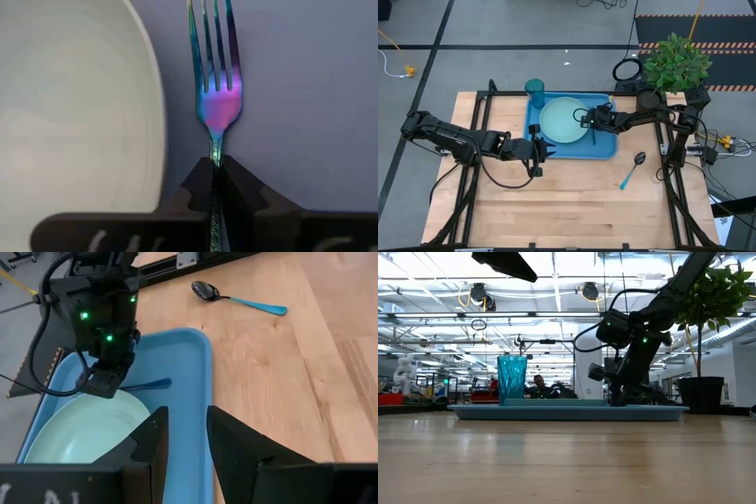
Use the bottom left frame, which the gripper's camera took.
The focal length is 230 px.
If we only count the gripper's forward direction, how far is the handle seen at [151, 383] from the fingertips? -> 29.5cm.
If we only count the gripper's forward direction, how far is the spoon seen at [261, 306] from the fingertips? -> 34.2cm.
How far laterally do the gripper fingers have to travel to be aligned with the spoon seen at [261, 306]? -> Right: 16.0cm.
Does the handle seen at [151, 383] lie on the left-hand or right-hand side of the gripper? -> Left.
